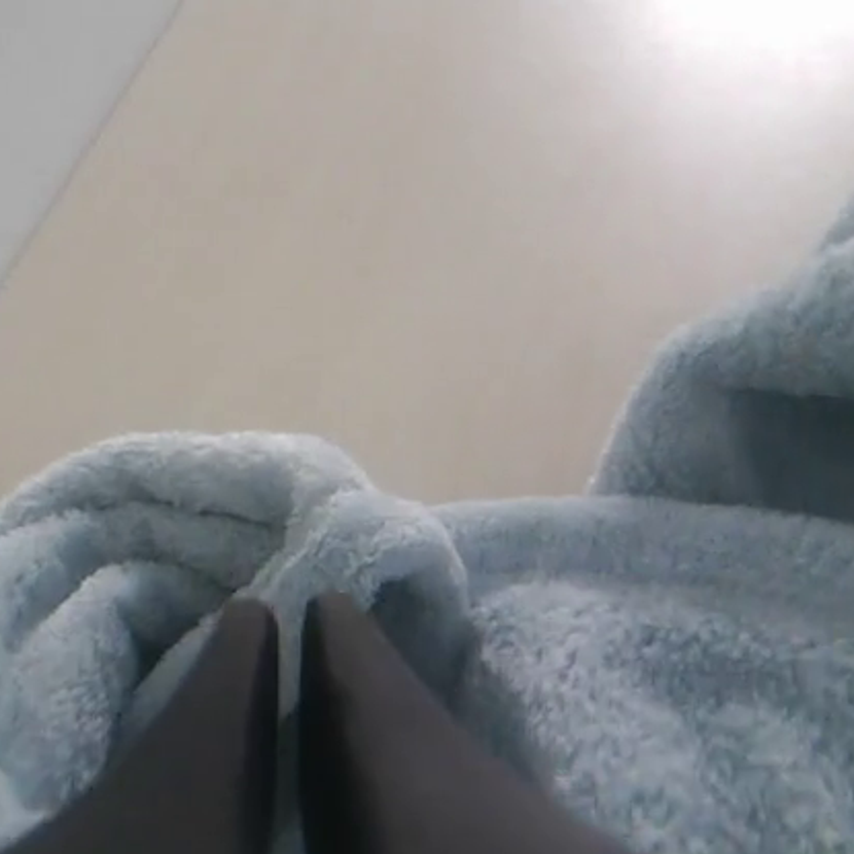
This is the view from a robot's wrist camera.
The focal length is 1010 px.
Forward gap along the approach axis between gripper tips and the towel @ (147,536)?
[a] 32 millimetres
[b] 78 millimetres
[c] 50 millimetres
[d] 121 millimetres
[b]
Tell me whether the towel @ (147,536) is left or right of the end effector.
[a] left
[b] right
[a]
